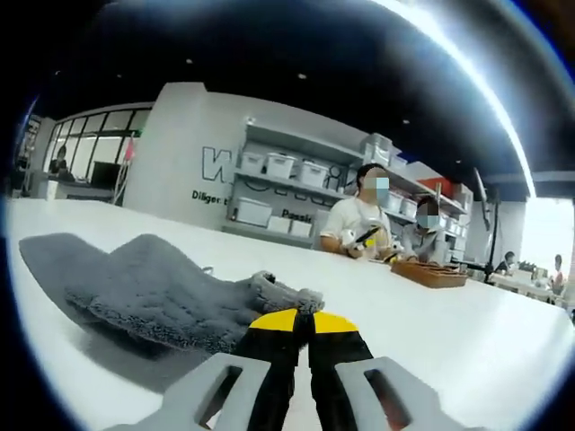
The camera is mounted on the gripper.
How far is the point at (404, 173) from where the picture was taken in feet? 8.0 feet.
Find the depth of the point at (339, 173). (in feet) 9.1 feet.
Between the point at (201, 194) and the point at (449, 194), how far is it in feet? 16.6 feet.
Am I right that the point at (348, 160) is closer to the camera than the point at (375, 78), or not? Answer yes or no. No.
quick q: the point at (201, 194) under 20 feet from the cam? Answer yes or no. Yes.
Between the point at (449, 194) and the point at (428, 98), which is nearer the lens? The point at (428, 98).
